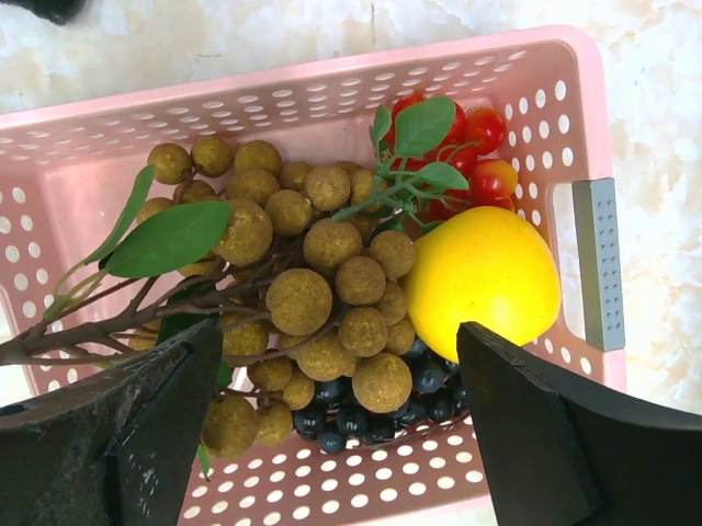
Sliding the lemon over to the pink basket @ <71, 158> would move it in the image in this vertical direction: up.
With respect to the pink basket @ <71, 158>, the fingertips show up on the right side of the frame.
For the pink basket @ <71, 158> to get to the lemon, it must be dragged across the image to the right.
